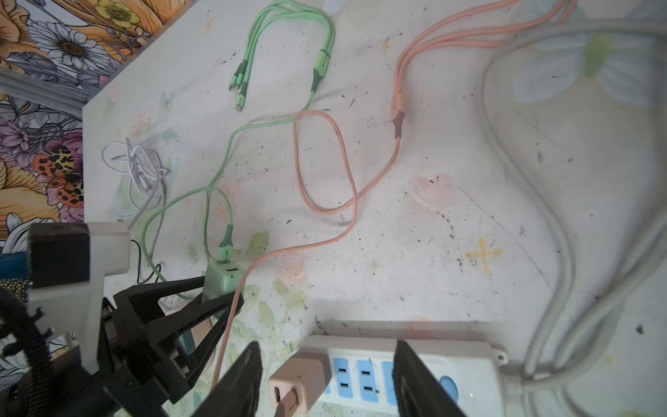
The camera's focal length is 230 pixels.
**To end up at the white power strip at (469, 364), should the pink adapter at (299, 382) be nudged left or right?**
right

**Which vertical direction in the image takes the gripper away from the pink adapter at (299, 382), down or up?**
up

